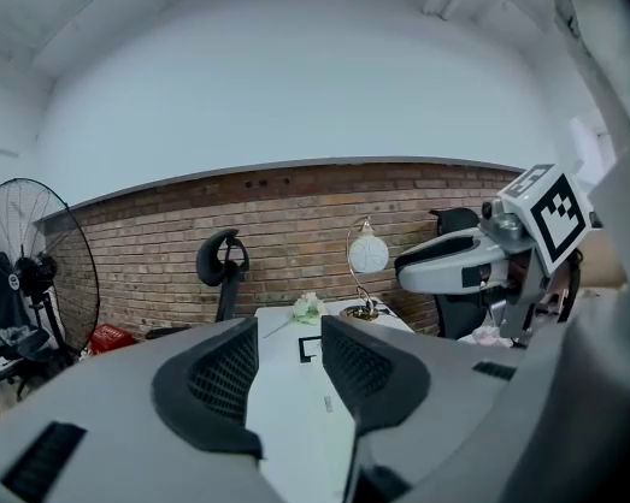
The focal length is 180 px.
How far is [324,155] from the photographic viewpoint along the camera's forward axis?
0.703 meters

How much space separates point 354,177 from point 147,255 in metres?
1.242

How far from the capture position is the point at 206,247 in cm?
44.0

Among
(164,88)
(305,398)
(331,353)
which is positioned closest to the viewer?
(331,353)

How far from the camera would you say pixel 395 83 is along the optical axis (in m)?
0.674

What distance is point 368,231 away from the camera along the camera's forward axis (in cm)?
61.7

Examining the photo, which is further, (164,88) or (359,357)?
(164,88)

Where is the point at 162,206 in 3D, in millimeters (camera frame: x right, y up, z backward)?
(-838, 234, -771)

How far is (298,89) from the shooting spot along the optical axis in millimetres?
639

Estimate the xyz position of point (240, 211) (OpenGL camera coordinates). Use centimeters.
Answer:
(-36.8, 19.7, -83.0)

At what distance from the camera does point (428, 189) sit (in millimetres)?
917

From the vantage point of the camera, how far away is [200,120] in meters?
0.615

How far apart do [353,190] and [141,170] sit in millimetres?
1102

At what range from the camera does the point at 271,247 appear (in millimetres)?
874

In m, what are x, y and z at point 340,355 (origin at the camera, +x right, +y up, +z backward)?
(0.015, -0.058, -0.096)

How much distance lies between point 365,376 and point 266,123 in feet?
2.864

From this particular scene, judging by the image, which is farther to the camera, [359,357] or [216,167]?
[216,167]

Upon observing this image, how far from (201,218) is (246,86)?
0.704 metres

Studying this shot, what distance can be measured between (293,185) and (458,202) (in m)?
0.989

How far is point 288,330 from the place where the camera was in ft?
2.218

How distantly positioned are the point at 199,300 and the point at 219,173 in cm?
68.3

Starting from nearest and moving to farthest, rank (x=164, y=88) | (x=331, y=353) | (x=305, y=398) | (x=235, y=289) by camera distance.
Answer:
(x=331, y=353), (x=305, y=398), (x=235, y=289), (x=164, y=88)
